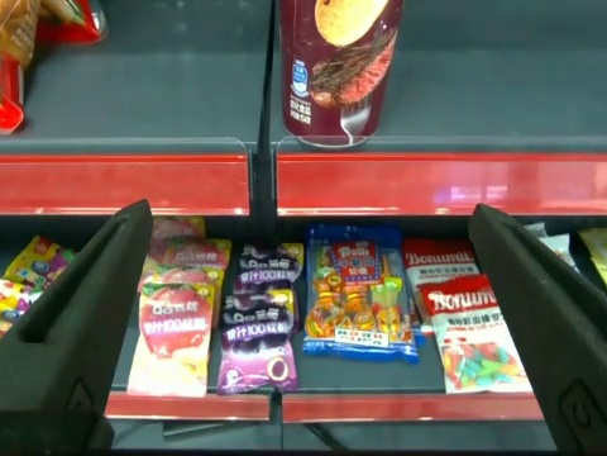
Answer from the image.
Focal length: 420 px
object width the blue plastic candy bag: 145 millimeters
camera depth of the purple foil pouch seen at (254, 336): 585 millimeters
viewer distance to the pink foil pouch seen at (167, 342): 572 millimeters
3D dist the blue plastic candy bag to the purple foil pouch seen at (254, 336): 162 millimeters
